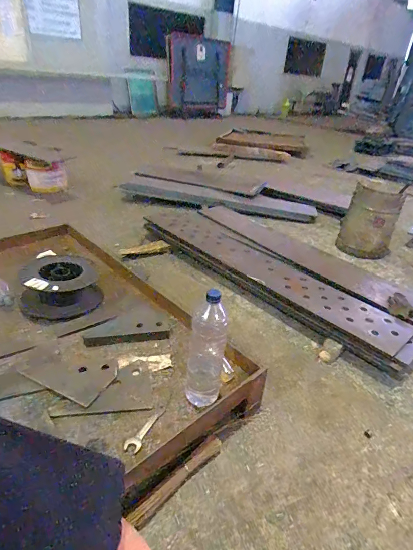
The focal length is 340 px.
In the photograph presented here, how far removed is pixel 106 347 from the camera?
1021 mm

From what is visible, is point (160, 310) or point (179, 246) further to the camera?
point (179, 246)

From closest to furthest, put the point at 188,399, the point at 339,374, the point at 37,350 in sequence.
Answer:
1. the point at 188,399
2. the point at 37,350
3. the point at 339,374

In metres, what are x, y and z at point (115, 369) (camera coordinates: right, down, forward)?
(-0.251, 0.260, 0.930)

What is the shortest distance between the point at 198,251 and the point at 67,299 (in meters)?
0.72

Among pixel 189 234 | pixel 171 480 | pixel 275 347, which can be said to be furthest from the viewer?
pixel 189 234

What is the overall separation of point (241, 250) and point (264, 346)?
1.867 feet

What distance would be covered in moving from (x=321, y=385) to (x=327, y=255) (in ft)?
3.46

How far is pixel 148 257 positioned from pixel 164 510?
119.8 centimetres

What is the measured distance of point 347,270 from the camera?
1875 millimetres

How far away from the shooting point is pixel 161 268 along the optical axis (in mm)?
1729

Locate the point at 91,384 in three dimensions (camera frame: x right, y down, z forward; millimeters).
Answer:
(-297, 283, 871)

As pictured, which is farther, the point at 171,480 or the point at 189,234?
the point at 189,234

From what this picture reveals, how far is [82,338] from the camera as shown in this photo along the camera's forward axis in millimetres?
1028

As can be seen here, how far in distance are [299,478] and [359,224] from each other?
1.40 meters

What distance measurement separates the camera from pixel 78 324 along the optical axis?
1.09 m

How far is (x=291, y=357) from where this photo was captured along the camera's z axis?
118.8cm

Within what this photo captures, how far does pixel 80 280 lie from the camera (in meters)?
1.15

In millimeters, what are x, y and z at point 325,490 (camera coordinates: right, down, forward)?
(285, 515, 807)

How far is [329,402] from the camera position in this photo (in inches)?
40.52

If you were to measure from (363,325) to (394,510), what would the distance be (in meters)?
0.57

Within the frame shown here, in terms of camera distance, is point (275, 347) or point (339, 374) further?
point (275, 347)

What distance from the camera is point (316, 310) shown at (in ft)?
4.29
